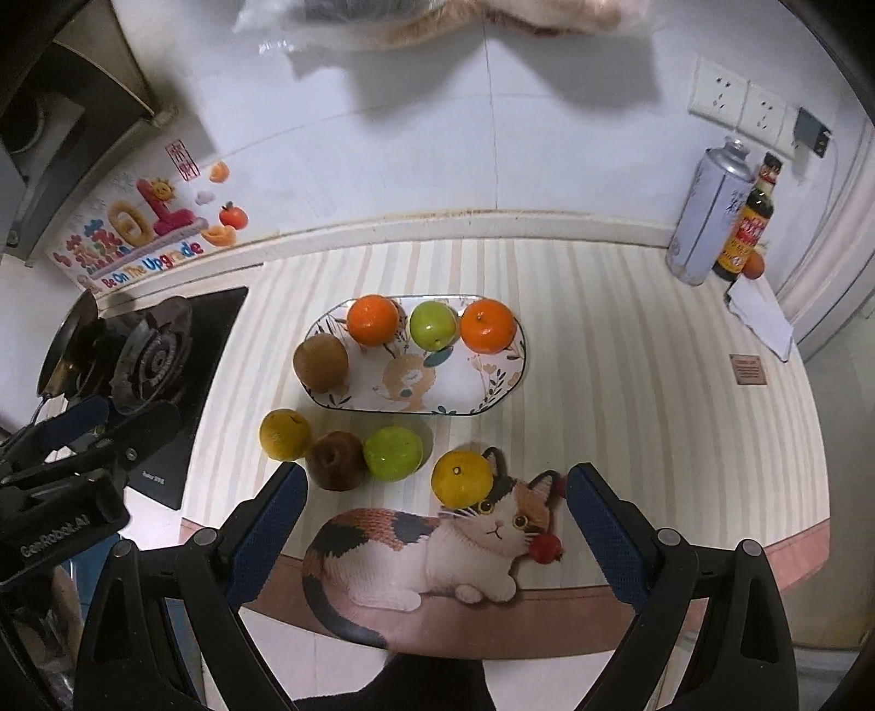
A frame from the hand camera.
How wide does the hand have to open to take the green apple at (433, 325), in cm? 5.6 cm
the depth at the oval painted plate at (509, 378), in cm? 36.5 cm
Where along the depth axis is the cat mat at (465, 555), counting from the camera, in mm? 304 mm
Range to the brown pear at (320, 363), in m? 0.358 m
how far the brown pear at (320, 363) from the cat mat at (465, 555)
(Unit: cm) 25.5 cm
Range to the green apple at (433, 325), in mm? 374 mm
